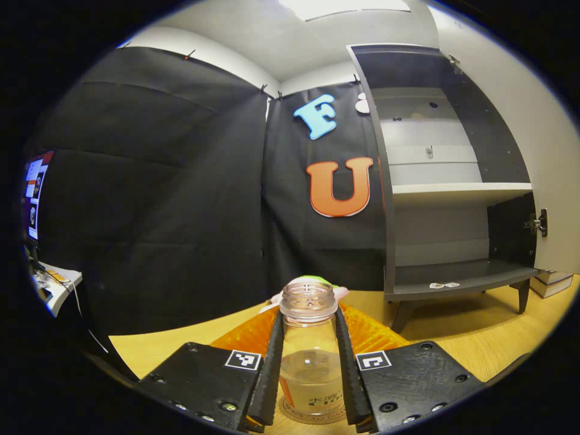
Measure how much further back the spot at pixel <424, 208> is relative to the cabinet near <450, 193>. about 17.7 cm
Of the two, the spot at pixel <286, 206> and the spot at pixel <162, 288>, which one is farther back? the spot at pixel <286, 206>
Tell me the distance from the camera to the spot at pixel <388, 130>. about 52.8 cm
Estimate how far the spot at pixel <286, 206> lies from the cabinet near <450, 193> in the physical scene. about 70.6 cm
